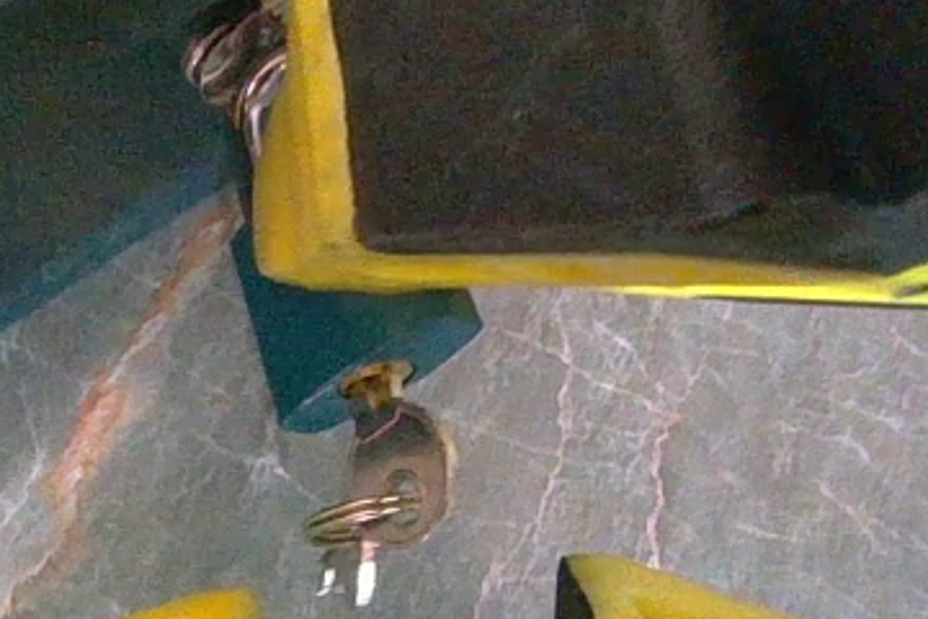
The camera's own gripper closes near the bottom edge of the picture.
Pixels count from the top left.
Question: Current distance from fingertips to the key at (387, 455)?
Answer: Something like 0.6in.

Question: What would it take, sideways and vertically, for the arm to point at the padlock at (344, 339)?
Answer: Adjust 0.3in to the left and 0.7in up.

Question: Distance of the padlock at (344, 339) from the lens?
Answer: That's 4.0in.

